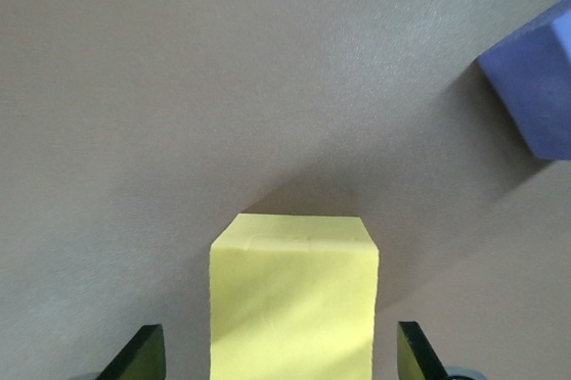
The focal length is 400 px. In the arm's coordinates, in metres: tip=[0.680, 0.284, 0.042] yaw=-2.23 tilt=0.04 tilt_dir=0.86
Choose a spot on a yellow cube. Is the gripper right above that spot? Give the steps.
Yellow cube: pixel (293, 307)
Spot straight below the gripper: (281, 330)
Gap right in the picture: about 0.006 m
Gap up in the picture: about 0.016 m
Picture right, in the arm's axes = (cos(yaw), sin(yaw)) = (cos(-2.23), sin(-2.23)) = (-0.612, -0.790)
Picture up, in the arm's axes = (-sin(yaw), cos(yaw)) = (0.790, -0.612)
Move = gap right * picture right + gap up * picture up = 0.006 * (-0.612, -0.790) + 0.016 * (0.790, -0.612) = (0.009, -0.015) m
Target = tip + move = (0.680, 0.284) + (0.009, -0.015) = (0.689, 0.269) m
Distance to move = sqrt(0.009^2 + (-0.015)^2) = 0.017 m
Lined up (within 0.02 m)? 0.017 < 0.02, so yes
